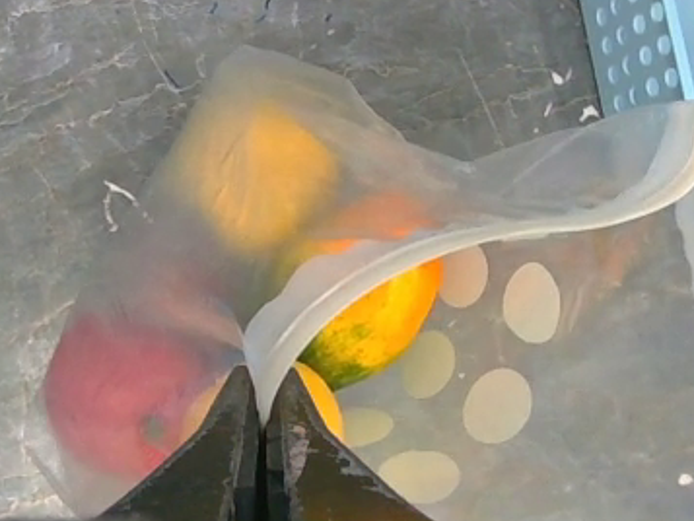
If you stretched a string from point <49, 331> straight to point <175, 65>, how long would it be?

0.147 m.

Find the distance between point <207, 51> and the camera.

0.382 m.

Estimate how far point <47, 216> lies from point <520, 65> in the physical scene.

0.256 m.

